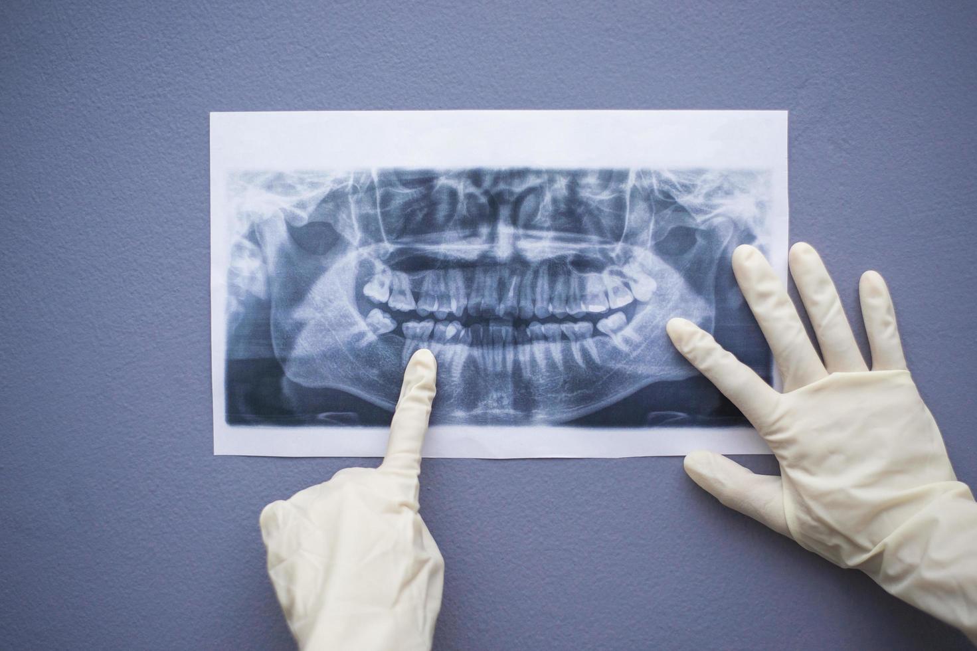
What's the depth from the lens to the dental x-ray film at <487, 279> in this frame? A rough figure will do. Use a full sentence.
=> From the lens, the dental x-ray film at <487, 279> is about 13in away.
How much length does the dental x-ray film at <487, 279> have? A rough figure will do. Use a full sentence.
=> The overall length of the dental x-ray film at <487, 279> works out to 12in.
